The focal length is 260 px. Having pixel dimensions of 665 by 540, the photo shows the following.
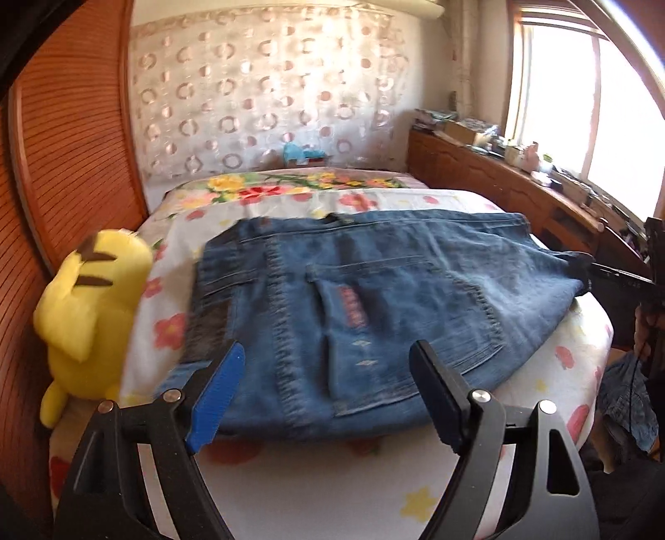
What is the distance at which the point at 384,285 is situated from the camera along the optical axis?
9.29 inches

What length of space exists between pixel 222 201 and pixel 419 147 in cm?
176.5

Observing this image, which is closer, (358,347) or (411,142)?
(358,347)

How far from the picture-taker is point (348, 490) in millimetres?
115

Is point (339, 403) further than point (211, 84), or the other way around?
point (211, 84)

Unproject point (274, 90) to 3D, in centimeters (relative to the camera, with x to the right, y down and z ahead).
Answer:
(-38.6, -143.5, 155.1)

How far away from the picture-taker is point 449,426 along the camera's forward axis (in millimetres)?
65

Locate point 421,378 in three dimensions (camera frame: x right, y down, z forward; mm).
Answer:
(38, 40, 92)

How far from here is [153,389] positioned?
15.7 centimetres

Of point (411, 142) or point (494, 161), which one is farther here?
point (411, 142)

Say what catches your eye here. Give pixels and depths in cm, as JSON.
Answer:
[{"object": "white flowered sheet", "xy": [299, 499], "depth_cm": 11.0}]

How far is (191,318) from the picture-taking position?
20.8cm

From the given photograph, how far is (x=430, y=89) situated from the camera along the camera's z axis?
174.3cm

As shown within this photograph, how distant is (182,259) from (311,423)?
24.7 cm

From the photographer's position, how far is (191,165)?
172.7 centimetres

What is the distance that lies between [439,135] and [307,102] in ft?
3.55

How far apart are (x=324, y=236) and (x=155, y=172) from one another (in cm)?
212.6

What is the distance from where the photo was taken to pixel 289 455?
132 millimetres
